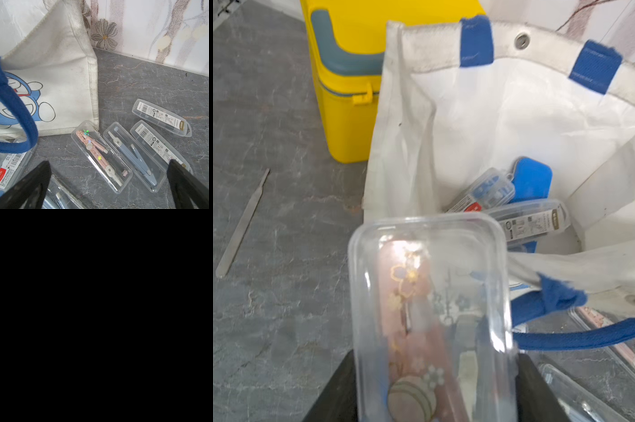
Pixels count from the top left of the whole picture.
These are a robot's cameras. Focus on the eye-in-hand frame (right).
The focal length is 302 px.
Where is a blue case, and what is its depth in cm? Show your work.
Pixel: (532, 175)
Opposite edges: (530, 199), (533, 160)
Size in pixels = √((533 - 530)² + (199 - 160)²) = 39 px
Real size ≈ 4.6 cm
Depth = focal length × real size / size in pixels = 302 × 4.6 / 39 = 35.6 cm
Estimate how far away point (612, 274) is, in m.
0.214
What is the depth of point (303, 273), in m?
0.324
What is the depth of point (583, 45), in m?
0.280
